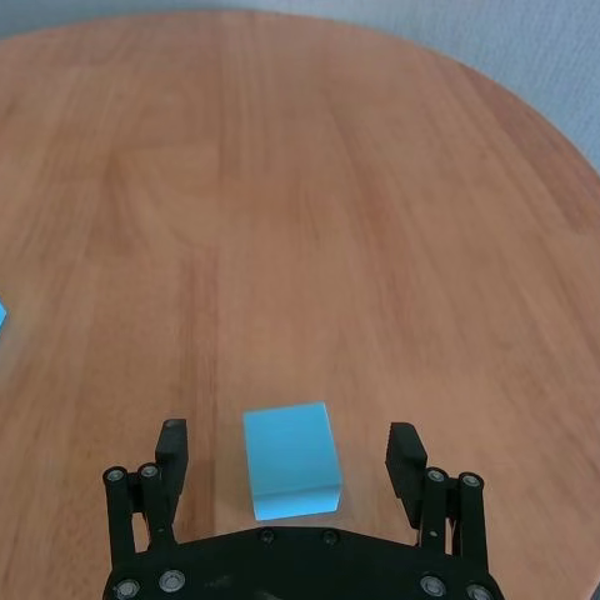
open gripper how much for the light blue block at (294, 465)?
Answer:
Approx. 3.0 cm.
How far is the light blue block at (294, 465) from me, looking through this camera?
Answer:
Approx. 16.4 cm.
